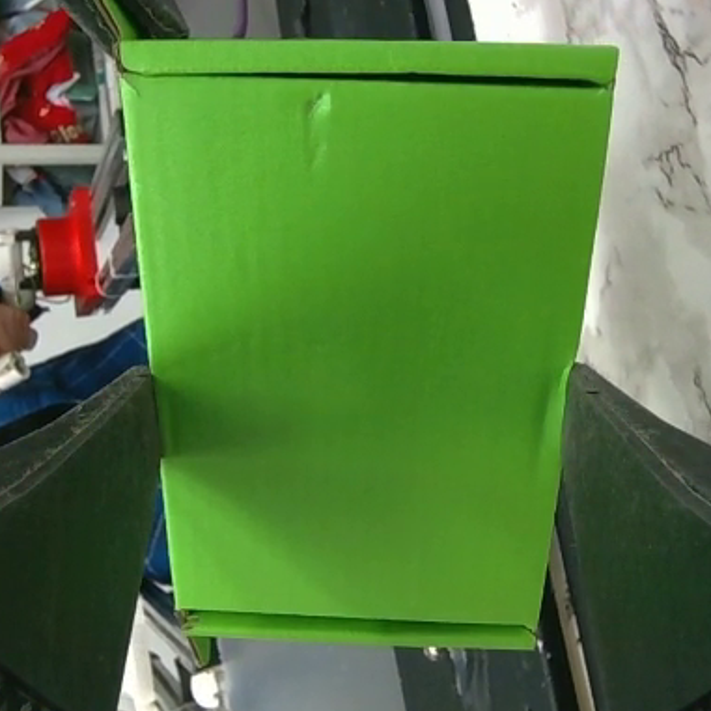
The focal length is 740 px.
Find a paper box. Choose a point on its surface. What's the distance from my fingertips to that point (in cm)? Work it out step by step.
Where the fingertips would meet: at (365, 380), depth ~ 14.9 cm
Paper box: at (366, 215), depth ~ 12.6 cm
Forward = object depth - fingertip depth = 12.6 - 14.9 = -2.3 cm
Right of the fingertips ~ 0.1 cm
Down from the fingertips ~ -3.1 cm
Distance = sqrt(forward**2 + right**2 + down**2) = sqrt((-2.3)**2 + 0.1**2 + (-3.1)**2) = 3.9 cm
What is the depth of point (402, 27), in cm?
31.5
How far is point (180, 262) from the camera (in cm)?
12.9
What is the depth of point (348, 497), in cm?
14.8
